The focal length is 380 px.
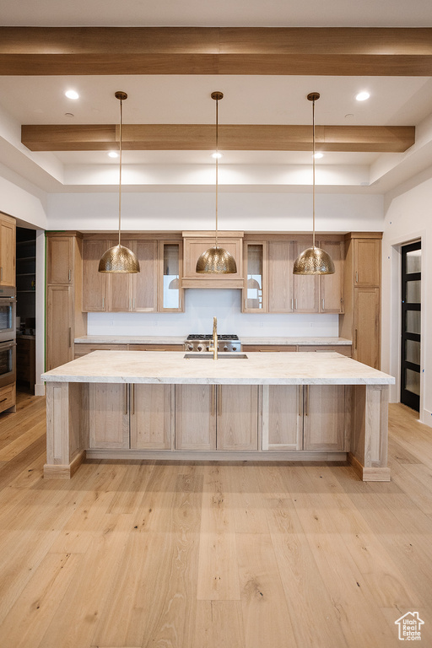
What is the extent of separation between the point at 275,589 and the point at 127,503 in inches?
45.2

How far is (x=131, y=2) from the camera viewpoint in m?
2.27

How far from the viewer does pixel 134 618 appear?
1.57 m

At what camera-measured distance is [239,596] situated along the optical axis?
169 cm

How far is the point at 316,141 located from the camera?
3.87m

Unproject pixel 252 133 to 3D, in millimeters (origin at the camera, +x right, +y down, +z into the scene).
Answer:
(375, -1946, 3857)

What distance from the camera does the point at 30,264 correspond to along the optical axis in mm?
6465

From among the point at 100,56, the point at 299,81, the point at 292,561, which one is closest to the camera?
the point at 292,561

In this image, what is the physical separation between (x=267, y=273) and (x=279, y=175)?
1313mm

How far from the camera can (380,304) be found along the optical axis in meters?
5.29

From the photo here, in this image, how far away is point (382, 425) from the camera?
9.10ft

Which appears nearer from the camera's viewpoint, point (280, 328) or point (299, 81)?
point (299, 81)

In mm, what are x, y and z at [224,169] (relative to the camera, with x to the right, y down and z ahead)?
(114, -1986, 4840)

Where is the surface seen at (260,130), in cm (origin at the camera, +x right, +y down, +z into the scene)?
(45, -197, 385)

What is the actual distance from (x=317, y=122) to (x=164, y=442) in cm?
340

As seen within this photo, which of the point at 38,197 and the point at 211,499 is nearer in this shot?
the point at 211,499

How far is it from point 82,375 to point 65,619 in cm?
145

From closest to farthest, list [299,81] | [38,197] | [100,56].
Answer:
1. [100,56]
2. [299,81]
3. [38,197]

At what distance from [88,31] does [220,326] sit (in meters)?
3.92

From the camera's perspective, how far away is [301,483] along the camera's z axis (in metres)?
2.78

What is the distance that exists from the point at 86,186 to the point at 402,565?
507cm

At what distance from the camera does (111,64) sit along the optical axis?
101 inches

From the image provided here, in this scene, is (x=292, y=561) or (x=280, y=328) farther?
(x=280, y=328)
